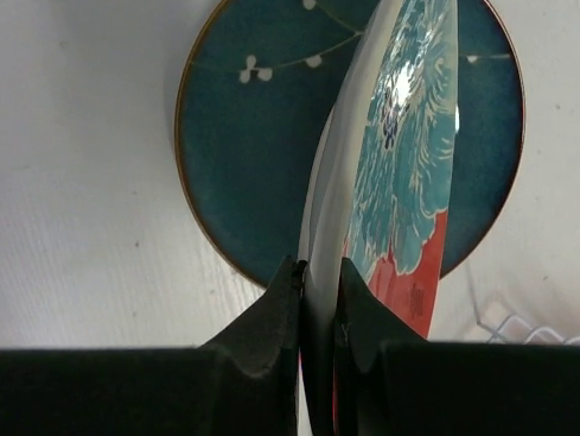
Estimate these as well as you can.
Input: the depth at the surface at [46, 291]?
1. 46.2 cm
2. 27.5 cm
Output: 2
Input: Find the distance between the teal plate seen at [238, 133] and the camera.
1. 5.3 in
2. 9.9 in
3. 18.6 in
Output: 2
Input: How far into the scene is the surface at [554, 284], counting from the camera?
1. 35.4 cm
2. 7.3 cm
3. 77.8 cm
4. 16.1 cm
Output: 1
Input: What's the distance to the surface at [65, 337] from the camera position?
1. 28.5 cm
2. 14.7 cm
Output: 1
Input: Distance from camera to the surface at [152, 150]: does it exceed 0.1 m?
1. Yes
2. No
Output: 1
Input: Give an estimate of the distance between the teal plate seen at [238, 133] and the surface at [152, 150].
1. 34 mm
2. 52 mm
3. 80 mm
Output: 2
